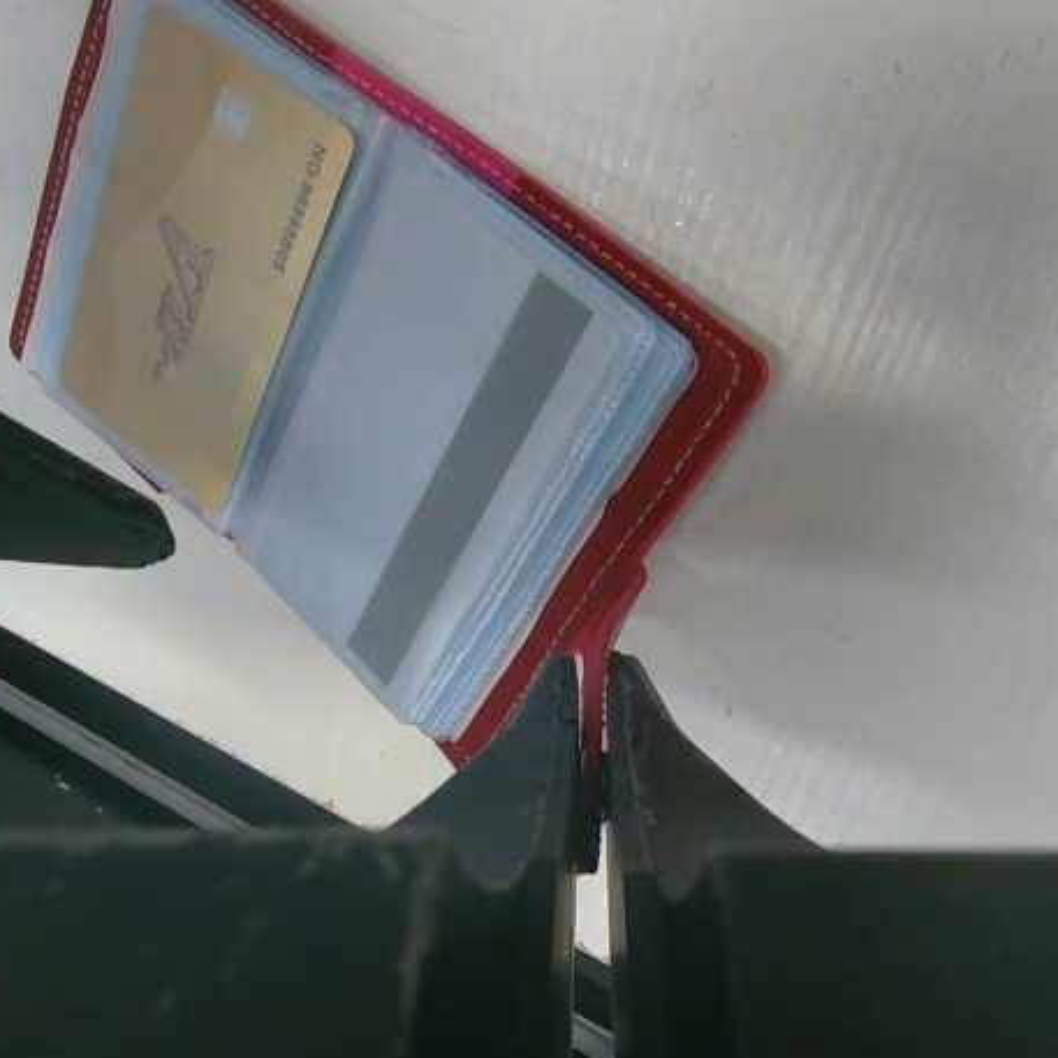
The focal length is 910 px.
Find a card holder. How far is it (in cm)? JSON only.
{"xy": [491, 406], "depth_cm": 16.4}
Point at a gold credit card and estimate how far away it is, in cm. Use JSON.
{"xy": [228, 167], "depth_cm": 17.6}
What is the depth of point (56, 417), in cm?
22.0
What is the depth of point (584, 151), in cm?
15.7
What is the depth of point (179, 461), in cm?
20.0
